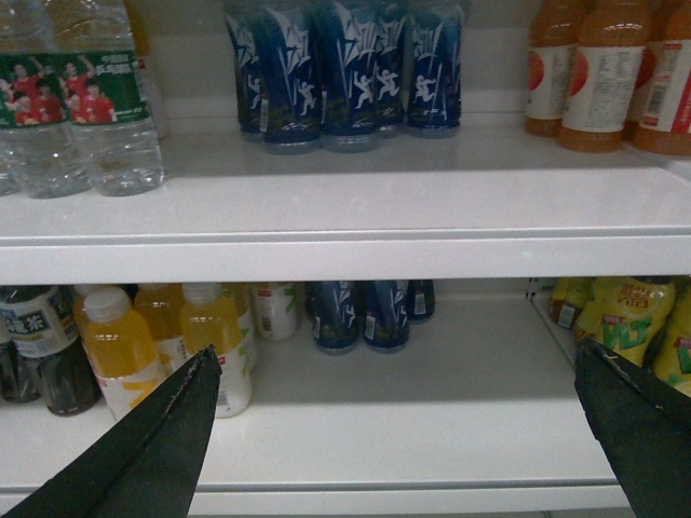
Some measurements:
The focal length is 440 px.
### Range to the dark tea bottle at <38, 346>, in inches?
19.2 in

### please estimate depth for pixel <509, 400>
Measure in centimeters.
56.0 cm

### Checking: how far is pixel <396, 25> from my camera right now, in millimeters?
489 mm

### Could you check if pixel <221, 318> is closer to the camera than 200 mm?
no

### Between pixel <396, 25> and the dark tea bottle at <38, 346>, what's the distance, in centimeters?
54.7 cm

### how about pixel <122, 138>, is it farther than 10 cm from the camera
yes

